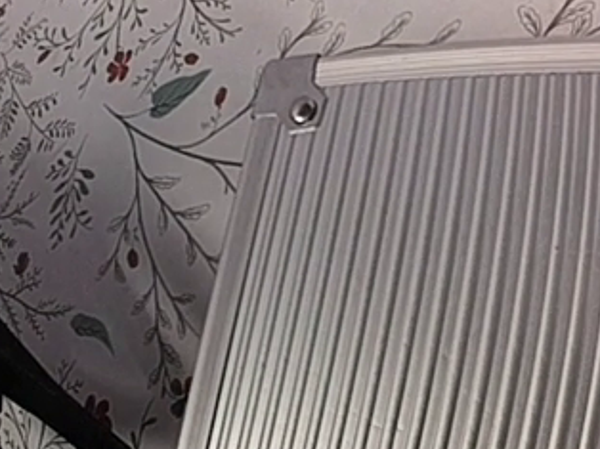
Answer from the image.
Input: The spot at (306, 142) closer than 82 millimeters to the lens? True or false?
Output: false
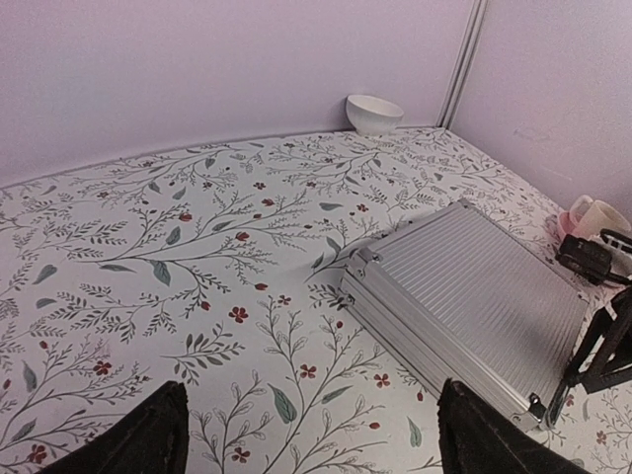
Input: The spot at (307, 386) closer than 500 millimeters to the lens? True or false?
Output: true
